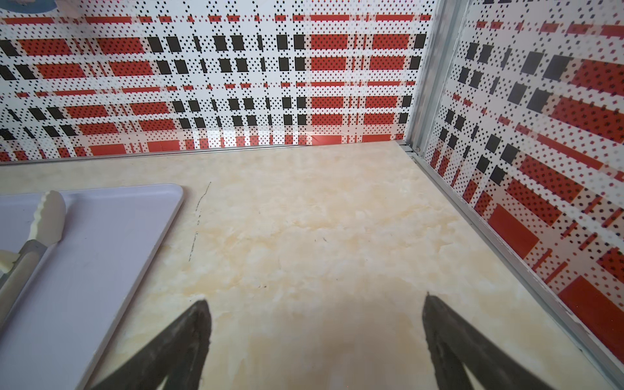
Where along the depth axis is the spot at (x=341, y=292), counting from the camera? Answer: Its depth is about 8.6 inches.
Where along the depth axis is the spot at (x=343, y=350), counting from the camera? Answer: Its depth is about 7.1 inches.
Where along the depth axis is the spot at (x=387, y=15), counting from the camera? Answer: Its depth is about 15.2 inches.
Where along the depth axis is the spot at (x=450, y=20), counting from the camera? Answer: Its depth is about 14.7 inches.
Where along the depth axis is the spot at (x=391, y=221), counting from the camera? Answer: Its depth is about 11.5 inches.
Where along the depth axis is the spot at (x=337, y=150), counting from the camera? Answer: Its depth is about 17.5 inches.
